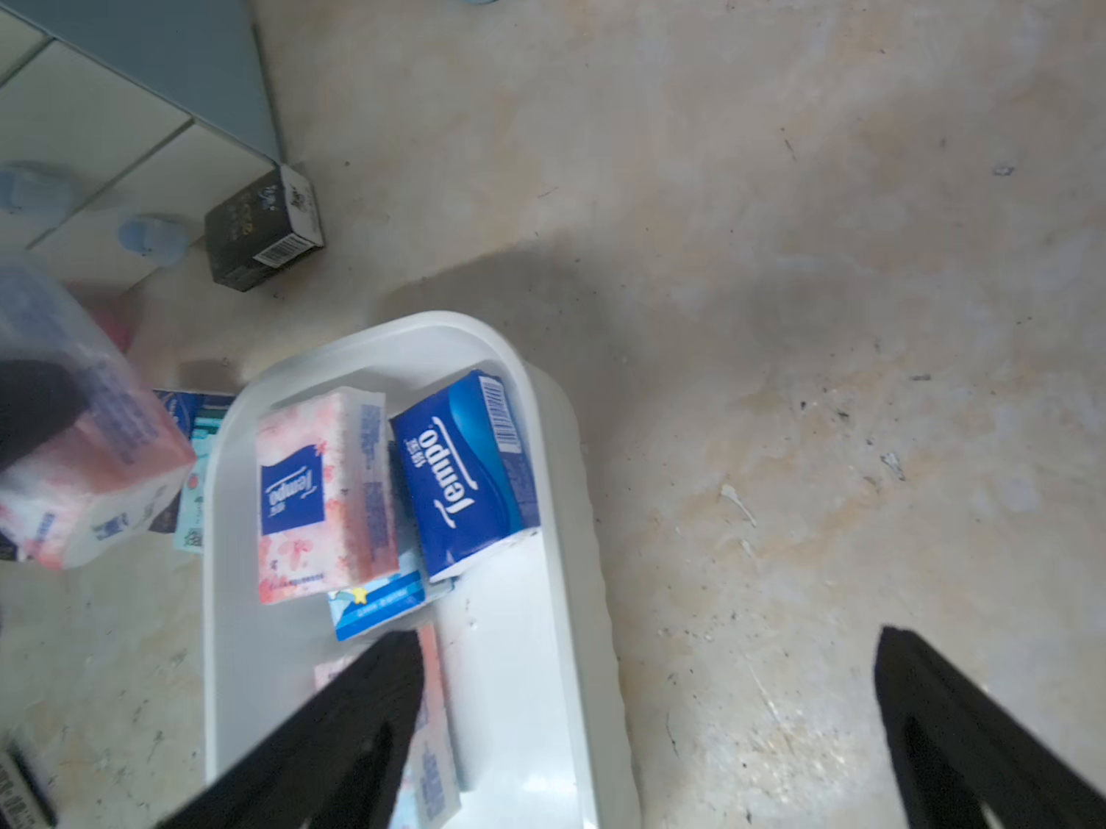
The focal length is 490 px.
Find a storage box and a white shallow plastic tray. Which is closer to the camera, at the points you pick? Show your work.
Storage box: pixel (261, 230), depth ≈ 28.8 cm
White shallow plastic tray: pixel (521, 622), depth ≈ 23.3 cm
Comparison: 23.3 < 28.8
Closer: white shallow plastic tray
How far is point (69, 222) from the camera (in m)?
0.288
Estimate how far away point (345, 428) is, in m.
0.202
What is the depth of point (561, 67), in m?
0.272
